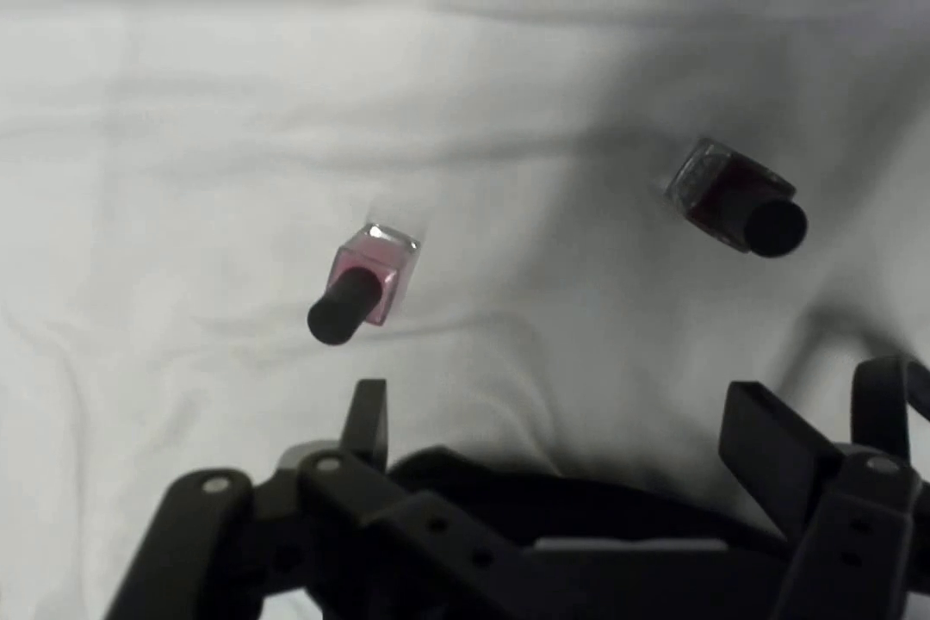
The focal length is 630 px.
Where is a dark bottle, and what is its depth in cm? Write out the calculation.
Location: (732, 197)
Opposite edges: (717, 239), (764, 166)
Span in the image = sqrt((764 - 717)^2 + (239 - 166)^2) = 87 px
Actual span: about 2.9 cm
Depth = focal length * actual span / span in the image = 630 * 2.9 / 87 = 21.0 cm
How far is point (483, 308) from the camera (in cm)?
28.9
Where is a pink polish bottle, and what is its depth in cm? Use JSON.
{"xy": [372, 271], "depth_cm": 25.3}
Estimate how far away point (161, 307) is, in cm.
32.0
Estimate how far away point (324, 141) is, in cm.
27.4
